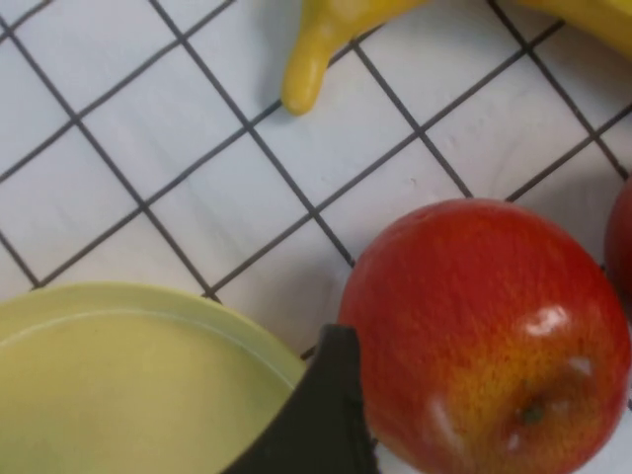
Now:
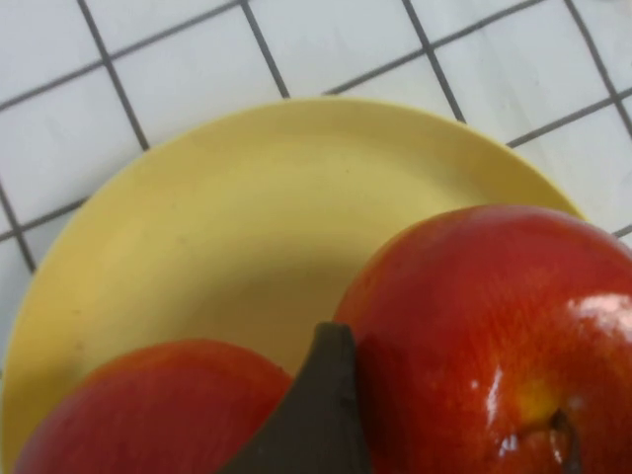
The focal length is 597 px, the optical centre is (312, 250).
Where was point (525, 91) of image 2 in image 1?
[235, 224]
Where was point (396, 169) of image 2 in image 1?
[133, 322]
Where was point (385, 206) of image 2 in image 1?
[133, 355]
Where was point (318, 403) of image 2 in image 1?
on the gripper
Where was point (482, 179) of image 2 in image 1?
[200, 320]
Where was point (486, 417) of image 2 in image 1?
out of view
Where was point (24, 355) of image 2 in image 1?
out of view
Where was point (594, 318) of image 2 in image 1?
out of view
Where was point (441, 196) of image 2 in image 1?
[178, 335]
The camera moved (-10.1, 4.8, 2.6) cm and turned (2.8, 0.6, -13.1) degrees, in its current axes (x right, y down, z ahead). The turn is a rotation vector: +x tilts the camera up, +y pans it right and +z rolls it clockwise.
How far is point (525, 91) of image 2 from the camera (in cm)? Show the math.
Match in image 1: (235, 224)
Lens distortion: small
Corrected for the turn = (235, 224) rotated by (-2.8, -0.6, 13.1) degrees = (233, 235)
Disparity in x = 233 - 525 = -292 px
Pixels from centre = 233 - 312 = -79 px
Depth = (focal length · move right - pixels from centre · move ahead) / disparity = (597 · (-10.1) - (-79) · 2.6) / (-292) = (-6029.7 - (-205.4)) / (-292) = -5824.3 / (-292) = 19.9 cm
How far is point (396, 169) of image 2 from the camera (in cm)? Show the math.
Match in image 1: (133, 322)
Lens distortion: small
Corrected for the turn = (133, 322) rotated by (-2.8, -0.6, 13.1) degrees = (110, 308)
Disparity in x = 110 - 396 = -286 px
Pixels from centre = 110 - 312 = -202 px
Depth = (focal length · move right - pixels from centre · move ahead) / disparity = (597 · (-10.1) - (-202) · 2.6) / (-286) = (-6029.7 - (-525.2)) / (-286) = -5504.5 / (-286) = 19.2 cm
